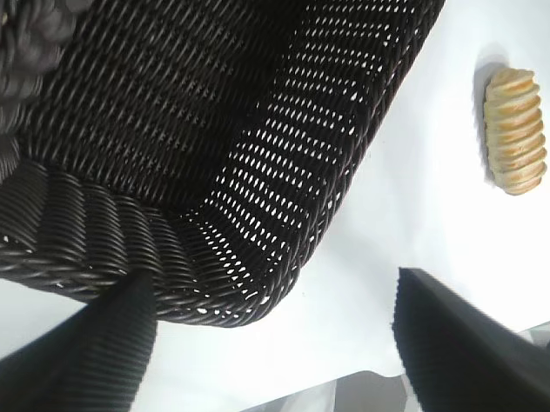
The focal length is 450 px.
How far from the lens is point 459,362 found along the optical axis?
93 millimetres

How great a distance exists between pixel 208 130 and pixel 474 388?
11.91 inches

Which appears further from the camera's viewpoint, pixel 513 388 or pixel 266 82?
pixel 266 82

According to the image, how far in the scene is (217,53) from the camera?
1.137 feet

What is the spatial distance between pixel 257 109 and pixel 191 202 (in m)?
0.09

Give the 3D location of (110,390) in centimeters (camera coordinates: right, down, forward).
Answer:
(-3.2, 3.6, 8.9)

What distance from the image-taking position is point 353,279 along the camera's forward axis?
48.8 centimetres

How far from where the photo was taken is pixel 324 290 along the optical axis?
0.47 metres

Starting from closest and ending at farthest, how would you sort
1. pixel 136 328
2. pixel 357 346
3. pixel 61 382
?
pixel 61 382
pixel 136 328
pixel 357 346

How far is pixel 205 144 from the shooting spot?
361 mm

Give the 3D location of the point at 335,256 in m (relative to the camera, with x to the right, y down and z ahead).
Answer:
(0.063, 0.053, 0.466)

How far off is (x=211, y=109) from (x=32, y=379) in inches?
12.03

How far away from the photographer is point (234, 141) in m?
0.37

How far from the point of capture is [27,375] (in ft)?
0.23

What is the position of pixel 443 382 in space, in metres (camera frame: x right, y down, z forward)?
(0.037, 0.039, 0.100)

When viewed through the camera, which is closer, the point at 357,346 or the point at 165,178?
the point at 165,178

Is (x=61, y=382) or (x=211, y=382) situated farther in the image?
(x=211, y=382)

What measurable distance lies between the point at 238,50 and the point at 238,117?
5.2cm

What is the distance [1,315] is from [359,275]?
331 mm

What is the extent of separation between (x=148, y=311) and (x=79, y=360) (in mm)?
37

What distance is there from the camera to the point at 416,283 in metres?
0.11

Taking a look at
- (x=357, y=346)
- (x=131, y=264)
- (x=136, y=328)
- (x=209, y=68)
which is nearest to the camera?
(x=136, y=328)

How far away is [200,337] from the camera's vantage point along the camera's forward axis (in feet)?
1.34
